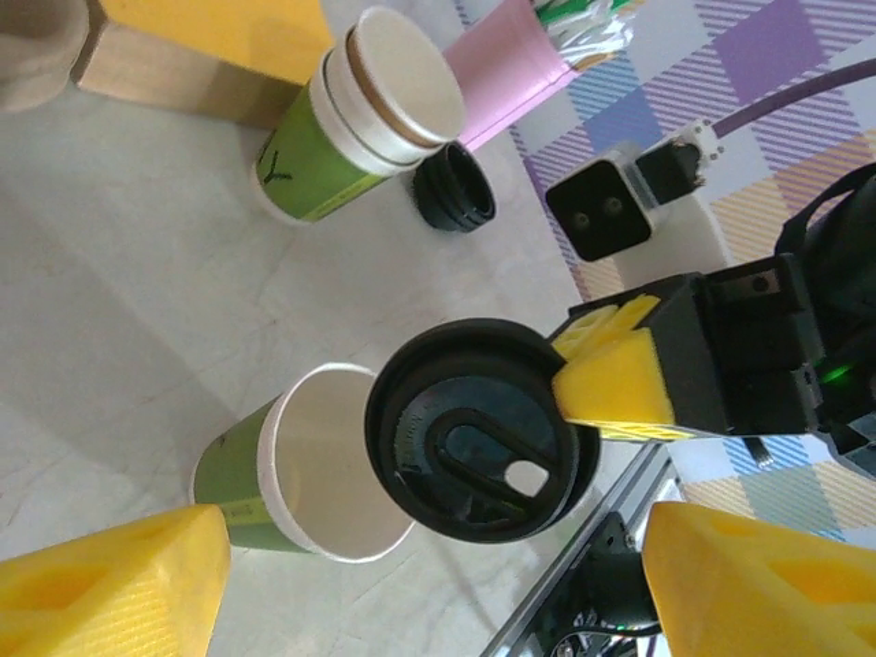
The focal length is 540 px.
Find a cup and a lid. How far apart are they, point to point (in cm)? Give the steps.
Cup: pixel (263, 471), depth ~ 21.2 cm
Lid: pixel (467, 431), depth ~ 19.4 cm
Difference in the image plane ~ 8.2 cm
Depth difference = 21.2 - 19.4 = 1.8 cm
Distance = sqrt(difference in the image plane**2 + depth difference**2) = sqrt(8.2**2 + 1.8**2) = 8.4 cm
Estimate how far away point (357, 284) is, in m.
0.431
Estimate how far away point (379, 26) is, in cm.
30.8
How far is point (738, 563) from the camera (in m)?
0.068
